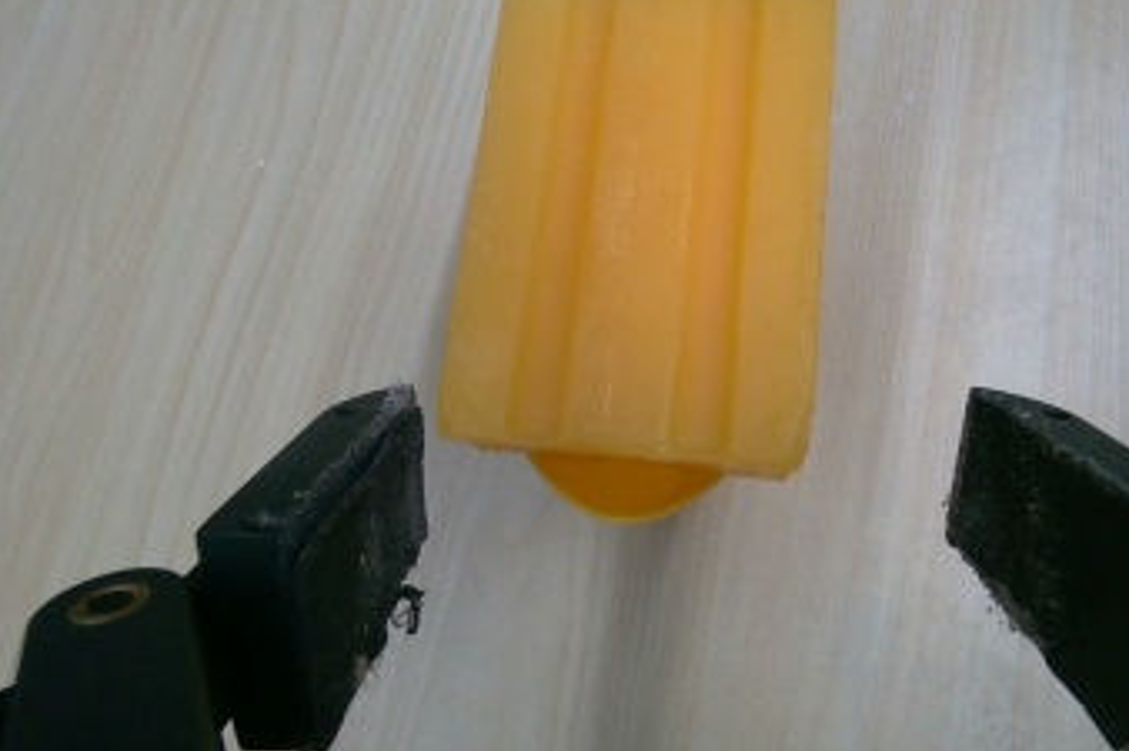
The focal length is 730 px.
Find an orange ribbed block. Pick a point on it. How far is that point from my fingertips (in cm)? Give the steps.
Where the fingertips would meet: at (686, 432), depth: about 11.4 cm
Orange ribbed block: at (632, 335), depth: about 13.6 cm
Forward = object depth - fingertip depth = 13.6 - 11.4 = 2.2 cm
Right of the fingertips: about -0.8 cm
Down from the fingertips: about -1.7 cm
Total distance = sqrt(forward^2 + right^2 + down^2) = sqrt(2.2^2 + (-0.8)^2 + (-1.7)^2) = 2.9 cm
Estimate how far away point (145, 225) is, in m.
0.260
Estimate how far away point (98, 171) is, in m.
0.267
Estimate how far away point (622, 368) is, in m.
0.135
